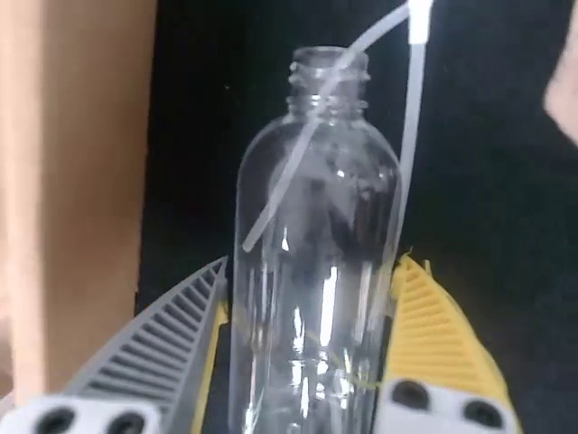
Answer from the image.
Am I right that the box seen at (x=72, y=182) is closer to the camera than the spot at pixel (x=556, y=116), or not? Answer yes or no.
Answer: yes
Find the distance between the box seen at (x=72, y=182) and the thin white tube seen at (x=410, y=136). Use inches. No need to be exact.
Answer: 4 inches
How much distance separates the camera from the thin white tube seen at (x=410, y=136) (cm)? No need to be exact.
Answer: 13 centimeters
